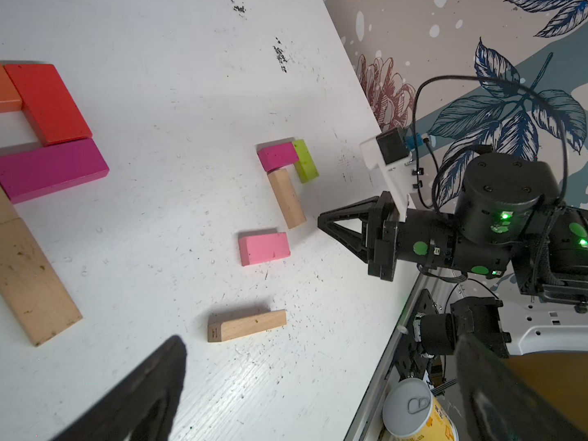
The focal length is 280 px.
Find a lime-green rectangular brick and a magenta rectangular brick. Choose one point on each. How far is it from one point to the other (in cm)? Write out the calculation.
Lime-green rectangular brick: at (305, 167), depth ≈ 41.8 cm
Magenta rectangular brick: at (32, 173), depth ≈ 19.2 cm
Offset across the image ≈ 18.2 cm
Depth offset = 41.8 - 19.2 = 22.6 cm
Distance = √(offset across the image² + depth offset²) = √(18.2² + 22.6²) = 29.0 cm
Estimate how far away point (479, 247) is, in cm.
26.9
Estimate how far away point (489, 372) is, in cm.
7.7
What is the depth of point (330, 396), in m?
0.34
